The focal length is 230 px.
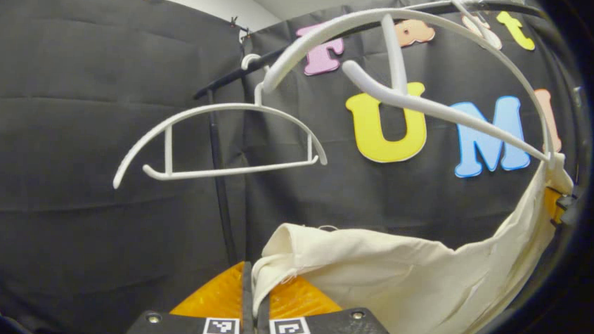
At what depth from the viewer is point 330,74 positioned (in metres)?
0.855

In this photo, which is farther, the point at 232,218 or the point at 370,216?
the point at 232,218

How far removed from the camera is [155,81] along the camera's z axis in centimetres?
68.4

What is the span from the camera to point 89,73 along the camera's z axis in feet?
1.499

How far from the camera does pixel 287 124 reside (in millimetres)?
875

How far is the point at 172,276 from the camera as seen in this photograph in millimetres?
656

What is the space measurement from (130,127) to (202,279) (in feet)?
2.355

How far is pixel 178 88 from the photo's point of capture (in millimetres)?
763

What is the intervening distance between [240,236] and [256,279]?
828 mm

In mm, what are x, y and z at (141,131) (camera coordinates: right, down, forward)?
(-528, -131, 628)

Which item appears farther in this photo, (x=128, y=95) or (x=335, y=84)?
(x=335, y=84)

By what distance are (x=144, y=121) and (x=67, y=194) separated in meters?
0.401

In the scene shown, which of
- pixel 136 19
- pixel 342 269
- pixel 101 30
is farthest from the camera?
pixel 136 19

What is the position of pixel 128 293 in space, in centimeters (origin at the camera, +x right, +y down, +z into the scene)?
(-56.2, 55.1, 51.5)

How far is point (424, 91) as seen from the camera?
69.8 centimetres

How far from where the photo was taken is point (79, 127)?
44.0 centimetres

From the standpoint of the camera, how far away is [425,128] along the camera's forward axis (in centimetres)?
66.9

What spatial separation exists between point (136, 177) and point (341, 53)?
0.992m

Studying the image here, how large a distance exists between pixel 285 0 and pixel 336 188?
271.1 centimetres

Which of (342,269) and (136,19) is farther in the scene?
(136,19)

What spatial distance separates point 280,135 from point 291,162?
0.133 meters

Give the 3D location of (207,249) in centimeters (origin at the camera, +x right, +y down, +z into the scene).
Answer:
(-33.2, 37.6, 78.0)

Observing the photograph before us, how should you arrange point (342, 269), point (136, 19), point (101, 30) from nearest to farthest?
1. point (342, 269)
2. point (101, 30)
3. point (136, 19)
